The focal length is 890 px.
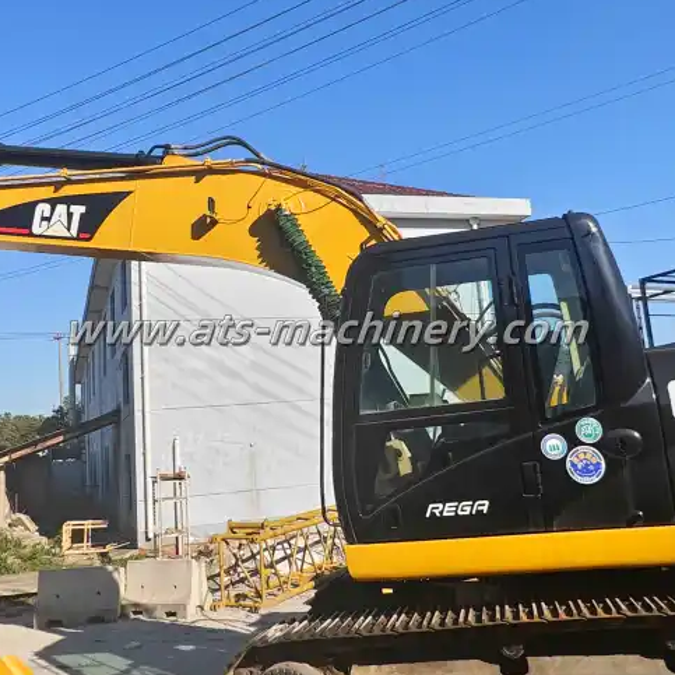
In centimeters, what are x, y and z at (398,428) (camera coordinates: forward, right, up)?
(500, 34, -51)

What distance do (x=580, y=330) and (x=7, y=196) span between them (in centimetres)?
437

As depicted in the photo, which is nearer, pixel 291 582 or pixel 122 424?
pixel 291 582

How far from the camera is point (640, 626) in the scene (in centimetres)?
468

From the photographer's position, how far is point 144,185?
661 cm

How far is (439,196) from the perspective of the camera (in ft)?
70.0

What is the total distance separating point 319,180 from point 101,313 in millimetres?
26423

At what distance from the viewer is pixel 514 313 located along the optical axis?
16.2 feet

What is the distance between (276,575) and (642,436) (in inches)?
366

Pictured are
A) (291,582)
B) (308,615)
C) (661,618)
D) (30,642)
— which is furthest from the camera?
(291,582)

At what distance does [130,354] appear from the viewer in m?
20.0

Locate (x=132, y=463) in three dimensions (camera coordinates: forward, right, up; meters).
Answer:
(19.58, -4.52, -2.75)

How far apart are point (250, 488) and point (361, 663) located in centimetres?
1437

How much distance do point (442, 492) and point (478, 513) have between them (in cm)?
22

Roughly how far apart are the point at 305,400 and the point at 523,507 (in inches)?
606

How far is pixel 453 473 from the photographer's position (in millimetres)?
4873

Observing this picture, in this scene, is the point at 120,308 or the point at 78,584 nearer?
the point at 78,584

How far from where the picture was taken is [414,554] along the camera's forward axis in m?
4.87

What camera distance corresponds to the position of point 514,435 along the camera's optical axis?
190 inches

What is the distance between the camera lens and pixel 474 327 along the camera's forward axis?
502cm

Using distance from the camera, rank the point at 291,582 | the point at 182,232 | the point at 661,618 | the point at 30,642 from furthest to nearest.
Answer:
1. the point at 291,582
2. the point at 30,642
3. the point at 182,232
4. the point at 661,618

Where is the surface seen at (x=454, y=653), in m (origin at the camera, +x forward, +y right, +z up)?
(4.97, 0.64, -1.73)

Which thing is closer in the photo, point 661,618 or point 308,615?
point 661,618
